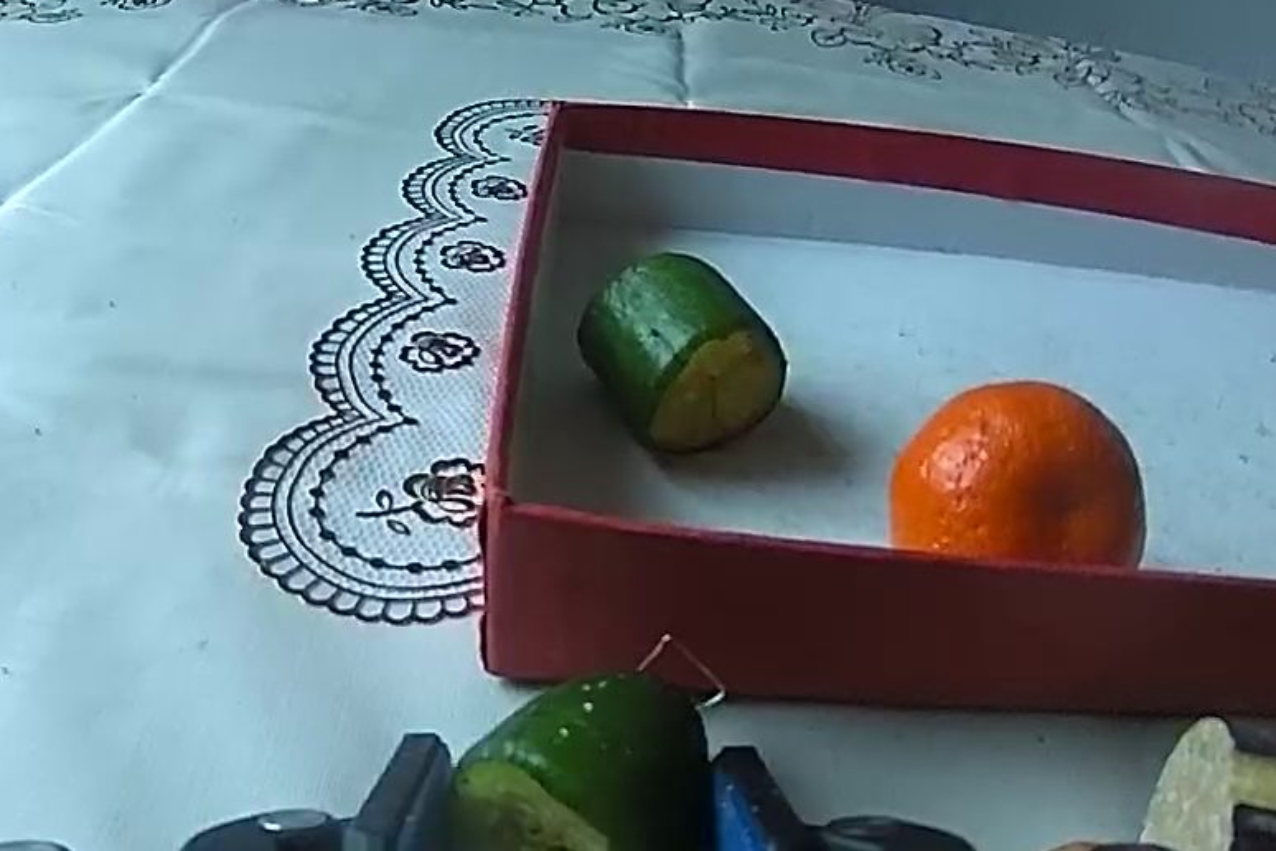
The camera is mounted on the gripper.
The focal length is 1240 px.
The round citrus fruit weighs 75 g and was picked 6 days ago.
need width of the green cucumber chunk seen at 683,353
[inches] 1.3in.
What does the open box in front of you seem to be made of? It seems to be made of cardboard.
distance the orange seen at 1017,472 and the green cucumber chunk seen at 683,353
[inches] 2.8in.
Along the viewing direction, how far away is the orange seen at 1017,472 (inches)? 7.2in.
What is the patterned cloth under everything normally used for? It is normally used to cover and protect a table.
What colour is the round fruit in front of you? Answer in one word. Orange
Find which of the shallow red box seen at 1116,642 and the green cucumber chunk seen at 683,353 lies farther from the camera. The green cucumber chunk.
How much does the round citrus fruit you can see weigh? The round citrus fruit weighs 75 g.
